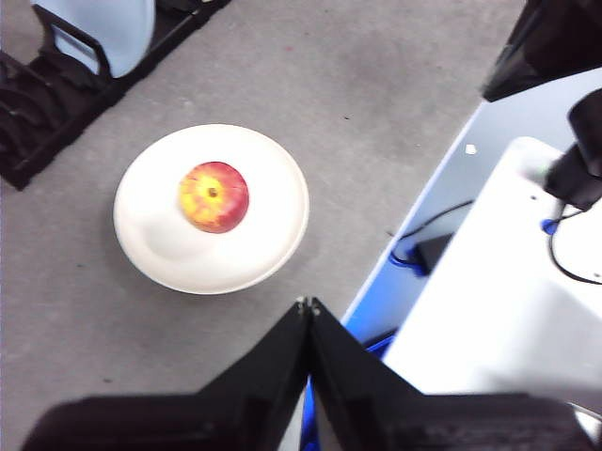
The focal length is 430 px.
**Scanned at equal distance, which of the apple or the plate @ (182, 257) would fill fewer pixels of a time-of-flight sensor's image?**
The apple

**If you resized a life-size image of the apple to match the actual dimensions of the plate @ (182, 257), would you be enlarging it?**
Yes

